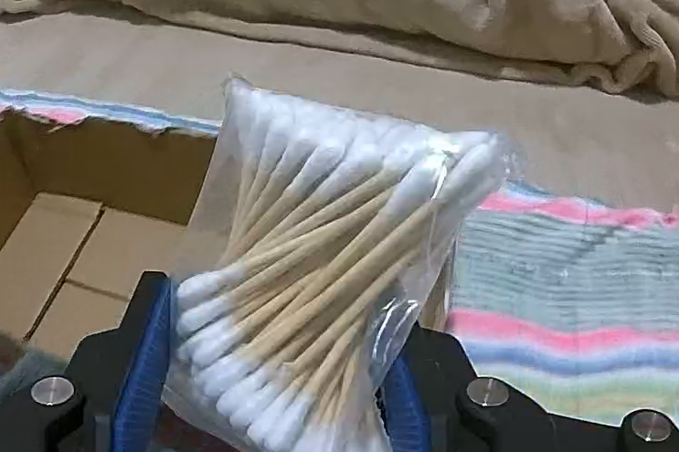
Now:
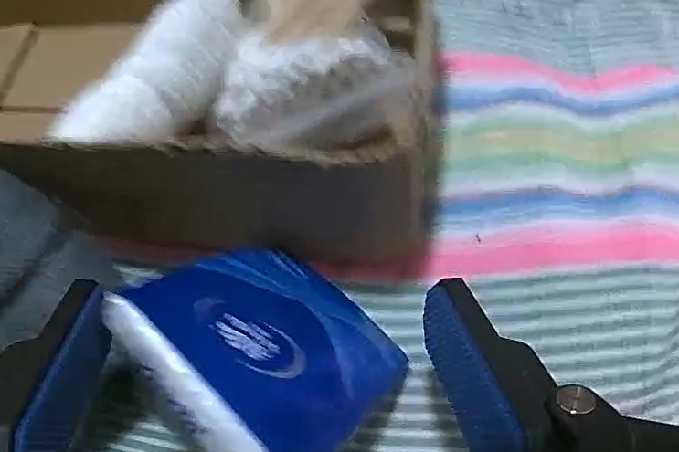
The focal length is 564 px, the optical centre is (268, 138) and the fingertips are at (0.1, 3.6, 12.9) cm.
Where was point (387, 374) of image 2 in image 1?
out of view
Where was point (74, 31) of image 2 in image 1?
[139, 219]
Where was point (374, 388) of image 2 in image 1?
out of view
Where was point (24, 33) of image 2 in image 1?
[94, 212]
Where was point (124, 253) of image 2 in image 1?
[183, 448]
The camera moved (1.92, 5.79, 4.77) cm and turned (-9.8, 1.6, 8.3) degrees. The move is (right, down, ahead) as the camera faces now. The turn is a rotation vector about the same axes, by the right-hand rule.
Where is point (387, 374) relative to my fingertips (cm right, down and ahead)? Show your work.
Same point in image 1: out of view, so can't triangulate
Depth by eye ≈ 13.6 cm
Right of the camera ≈ 3.1 cm
Down from the camera ≈ 6.2 cm
From the fingertips = (right, down, depth) - fingertips = (3.1, 6.2, 13.6) - (0.1, 3.6, 12.9) = (3.0, 2.6, 0.7) cm
If I closed now, would that point be between the fingertips? no
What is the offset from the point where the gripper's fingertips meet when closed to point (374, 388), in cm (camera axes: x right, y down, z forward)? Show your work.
Same point in image 1: out of view, so can't triangulate
Depth by eye ≈ 12.8 cm
Right of the camera ≈ 2.6 cm
Down from the camera ≈ 6.2 cm
From the fingertips = (right, down, depth) - fingertips = (2.6, 6.2, 12.8) - (0.1, 3.6, 12.9) = (2.5, 2.6, -0.1) cm
If I closed now, would that point be between the fingertips? no
